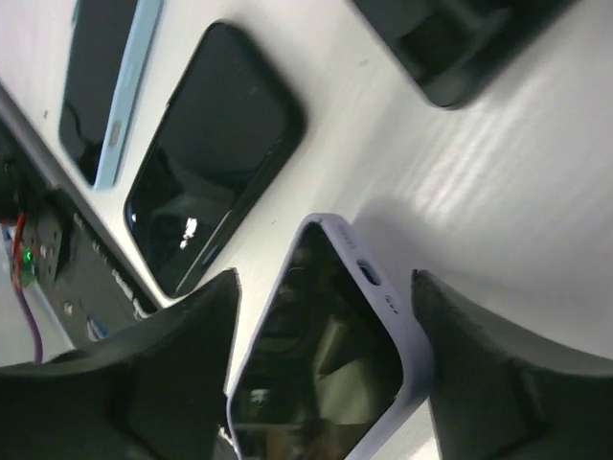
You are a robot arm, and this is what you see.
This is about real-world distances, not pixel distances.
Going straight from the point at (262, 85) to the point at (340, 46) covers 0.038m.
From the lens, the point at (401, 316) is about 0.118m away.
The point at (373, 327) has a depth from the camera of 0.124m.
